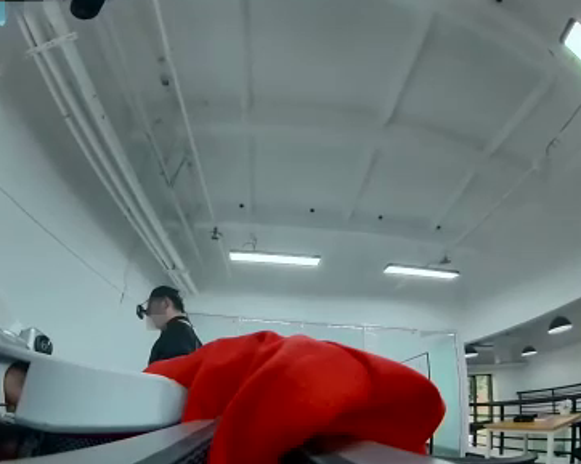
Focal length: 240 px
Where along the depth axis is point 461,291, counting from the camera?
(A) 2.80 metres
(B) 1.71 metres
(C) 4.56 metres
C
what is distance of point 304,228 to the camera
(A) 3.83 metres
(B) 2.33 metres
A
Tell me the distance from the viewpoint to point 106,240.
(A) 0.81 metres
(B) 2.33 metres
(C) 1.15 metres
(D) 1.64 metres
B
